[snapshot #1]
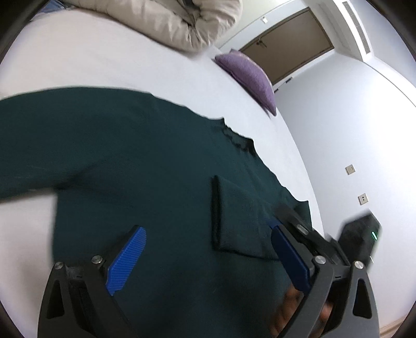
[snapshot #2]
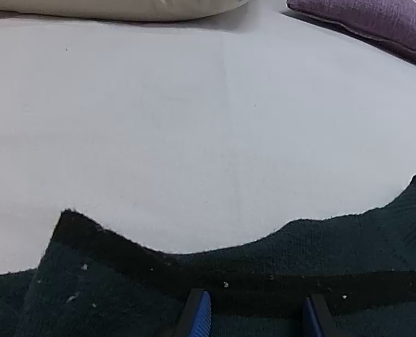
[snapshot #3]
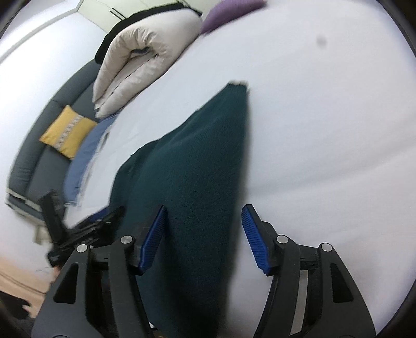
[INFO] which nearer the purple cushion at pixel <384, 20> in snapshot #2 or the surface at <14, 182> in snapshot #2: The surface at <14, 182> in snapshot #2.
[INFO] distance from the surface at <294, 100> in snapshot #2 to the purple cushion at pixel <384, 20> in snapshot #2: 0.444 m.
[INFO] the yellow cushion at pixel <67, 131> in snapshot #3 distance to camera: 0.883 m.
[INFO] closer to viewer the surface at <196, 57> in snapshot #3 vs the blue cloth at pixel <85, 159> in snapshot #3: The surface at <196, 57> in snapshot #3.
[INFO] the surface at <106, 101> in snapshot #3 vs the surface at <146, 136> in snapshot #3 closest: The surface at <146, 136> in snapshot #3.
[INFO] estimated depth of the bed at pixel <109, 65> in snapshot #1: 0.178 m.
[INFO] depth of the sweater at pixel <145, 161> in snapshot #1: 0.157 m.
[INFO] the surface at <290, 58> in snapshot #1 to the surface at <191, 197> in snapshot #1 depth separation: 1.644 m.
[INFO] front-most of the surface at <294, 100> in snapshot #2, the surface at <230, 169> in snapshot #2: The surface at <230, 169> in snapshot #2.
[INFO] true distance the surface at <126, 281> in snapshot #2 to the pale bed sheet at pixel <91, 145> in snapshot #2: 0.093 m.
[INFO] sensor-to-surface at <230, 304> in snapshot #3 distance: 0.097 m.
